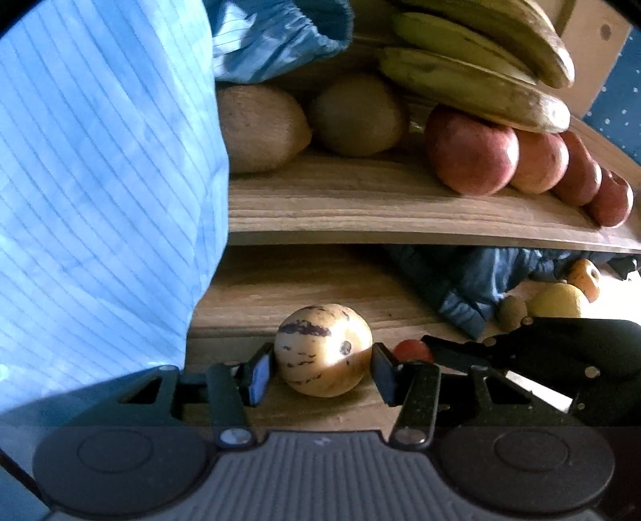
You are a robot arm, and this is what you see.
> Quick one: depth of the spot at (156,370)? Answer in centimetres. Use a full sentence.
The range from the camera to the spot at (156,370) is 8.7 centimetres.
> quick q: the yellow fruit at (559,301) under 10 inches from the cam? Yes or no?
yes
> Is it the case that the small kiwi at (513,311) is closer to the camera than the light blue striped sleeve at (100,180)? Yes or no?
no
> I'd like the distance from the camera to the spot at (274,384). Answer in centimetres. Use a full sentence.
Measured from the camera, the spot at (274,384) is 16.4 centimetres away.
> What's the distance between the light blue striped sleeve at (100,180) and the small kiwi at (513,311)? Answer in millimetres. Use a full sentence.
As the crow flies, the light blue striped sleeve at (100,180) to the small kiwi at (513,311) is 253 millimetres.
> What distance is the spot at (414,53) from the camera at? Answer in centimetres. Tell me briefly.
The spot at (414,53) sits 12.0 centimetres from the camera.
